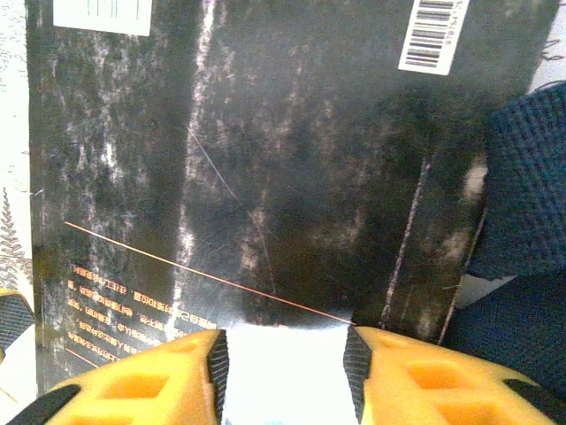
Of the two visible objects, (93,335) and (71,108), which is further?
(93,335)

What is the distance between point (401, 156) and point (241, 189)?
0.05m

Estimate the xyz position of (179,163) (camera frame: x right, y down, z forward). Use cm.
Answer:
(-3.6, -1.6, 11.6)

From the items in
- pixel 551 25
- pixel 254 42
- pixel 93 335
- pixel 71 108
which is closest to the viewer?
pixel 551 25

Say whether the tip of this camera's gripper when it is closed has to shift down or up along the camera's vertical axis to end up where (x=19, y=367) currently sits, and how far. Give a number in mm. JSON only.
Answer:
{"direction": "down", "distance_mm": 44}

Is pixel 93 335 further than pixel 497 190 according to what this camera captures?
Yes

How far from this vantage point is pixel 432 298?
0.313ft

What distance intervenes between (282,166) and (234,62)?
0.111 feet

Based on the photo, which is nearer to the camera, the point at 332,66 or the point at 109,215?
the point at 332,66

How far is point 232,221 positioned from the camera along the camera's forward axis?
0.372 feet

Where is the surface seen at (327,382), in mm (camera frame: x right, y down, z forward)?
(14, 56, 113)

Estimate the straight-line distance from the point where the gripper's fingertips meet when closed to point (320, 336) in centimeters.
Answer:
2.0

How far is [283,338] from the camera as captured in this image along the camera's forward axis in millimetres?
115

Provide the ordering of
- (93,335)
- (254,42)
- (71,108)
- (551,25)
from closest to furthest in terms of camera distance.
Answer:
(551,25), (254,42), (71,108), (93,335)

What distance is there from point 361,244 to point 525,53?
6.0 cm

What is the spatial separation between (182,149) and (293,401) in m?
0.09

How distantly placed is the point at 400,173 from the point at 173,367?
0.07 meters

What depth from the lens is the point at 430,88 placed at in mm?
86

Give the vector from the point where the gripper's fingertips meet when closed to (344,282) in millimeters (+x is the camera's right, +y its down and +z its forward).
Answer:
(16, -15, 10)

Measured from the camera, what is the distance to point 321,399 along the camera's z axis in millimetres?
115

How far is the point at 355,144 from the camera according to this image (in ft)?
0.31

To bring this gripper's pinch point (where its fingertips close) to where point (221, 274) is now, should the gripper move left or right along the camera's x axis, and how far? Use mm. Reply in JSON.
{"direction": "left", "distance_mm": 23}

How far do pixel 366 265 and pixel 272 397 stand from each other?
6.1 cm

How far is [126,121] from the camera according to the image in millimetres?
121

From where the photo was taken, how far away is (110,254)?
13.6 centimetres

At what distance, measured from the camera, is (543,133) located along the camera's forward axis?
7.2 centimetres

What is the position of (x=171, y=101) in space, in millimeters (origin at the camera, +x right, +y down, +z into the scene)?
(-38, -36, 113)
